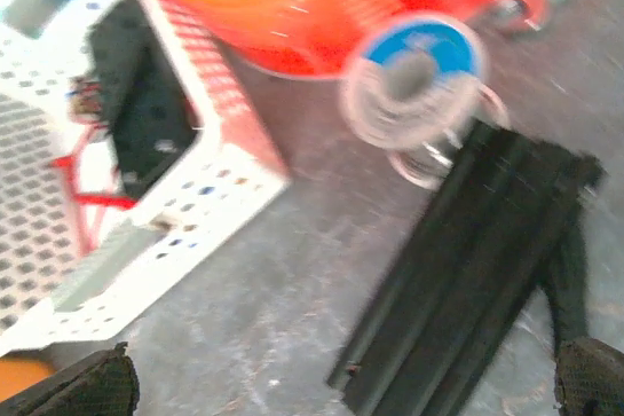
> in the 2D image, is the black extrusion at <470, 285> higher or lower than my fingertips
Higher.
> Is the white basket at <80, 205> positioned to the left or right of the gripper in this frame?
Left.
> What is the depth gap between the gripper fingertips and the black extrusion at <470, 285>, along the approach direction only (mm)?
Approximately 87 mm.
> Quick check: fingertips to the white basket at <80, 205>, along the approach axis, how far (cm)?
Approximately 27.3 cm.
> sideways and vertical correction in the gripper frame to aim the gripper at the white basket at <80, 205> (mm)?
Left 223 mm; down 94 mm.
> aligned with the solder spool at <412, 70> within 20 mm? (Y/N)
N.
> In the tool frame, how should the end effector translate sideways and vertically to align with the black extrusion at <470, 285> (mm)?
Right 58 mm; down 41 mm.
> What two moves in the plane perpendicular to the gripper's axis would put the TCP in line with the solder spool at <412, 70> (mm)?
Right 33 mm; up 41 mm.
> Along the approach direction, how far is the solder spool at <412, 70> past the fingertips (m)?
Approximately 0.131 m.
